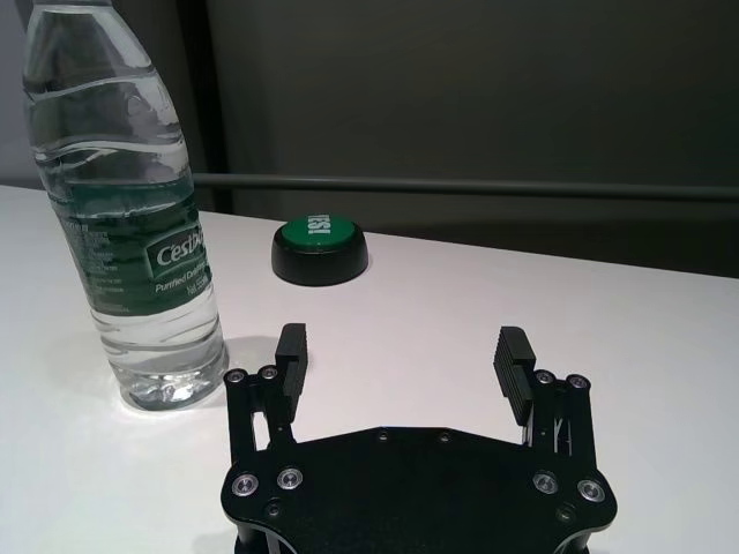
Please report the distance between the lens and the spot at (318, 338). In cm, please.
32.0 centimetres.
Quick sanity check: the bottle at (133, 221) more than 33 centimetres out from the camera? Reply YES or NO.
NO.
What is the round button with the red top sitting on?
Its top is green, and it's on a white surface.
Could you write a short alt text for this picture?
A black robot gripper faces a white surface holding a clear water bottle and a round push button.
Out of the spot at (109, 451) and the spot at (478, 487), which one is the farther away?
The spot at (109, 451).
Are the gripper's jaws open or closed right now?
They're open.
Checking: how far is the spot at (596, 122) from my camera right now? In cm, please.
80.9 centimetres.
